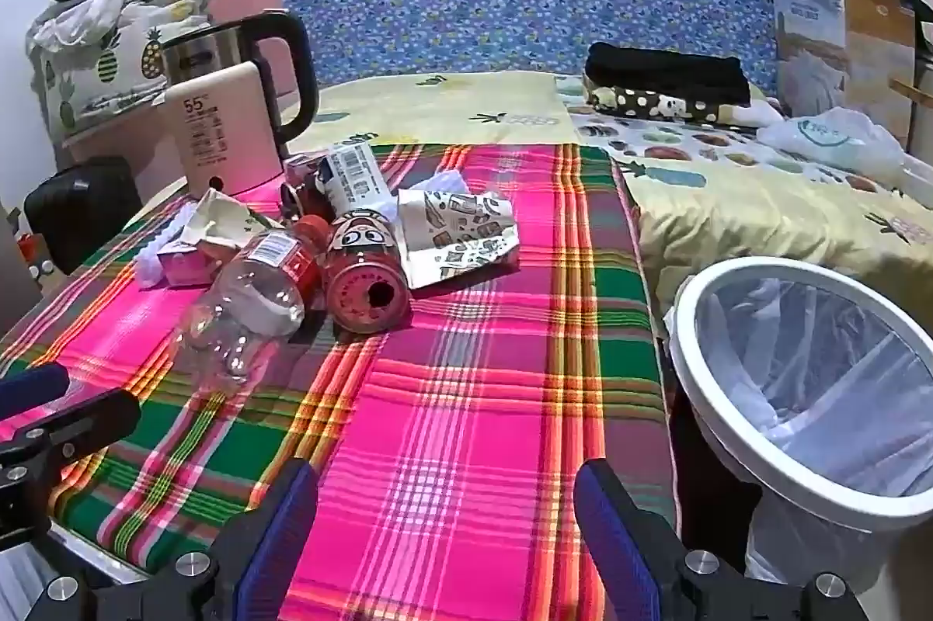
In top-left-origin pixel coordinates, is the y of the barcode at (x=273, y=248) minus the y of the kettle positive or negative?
positive
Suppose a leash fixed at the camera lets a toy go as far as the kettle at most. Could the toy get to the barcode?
yes
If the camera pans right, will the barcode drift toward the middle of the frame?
no
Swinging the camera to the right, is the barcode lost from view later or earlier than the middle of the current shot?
earlier
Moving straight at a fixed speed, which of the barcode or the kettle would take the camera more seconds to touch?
the kettle
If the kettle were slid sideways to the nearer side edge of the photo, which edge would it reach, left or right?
left
